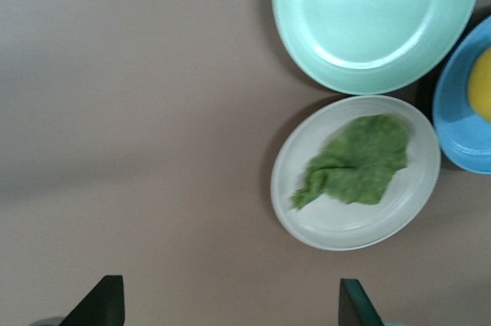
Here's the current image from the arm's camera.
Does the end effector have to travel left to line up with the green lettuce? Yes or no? No.
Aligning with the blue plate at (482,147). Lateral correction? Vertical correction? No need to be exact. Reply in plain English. Shift it 29cm to the right and 5cm up.
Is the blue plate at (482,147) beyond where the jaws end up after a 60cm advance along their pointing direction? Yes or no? No.
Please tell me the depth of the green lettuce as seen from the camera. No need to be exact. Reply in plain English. It's roughly 42cm from the lens.
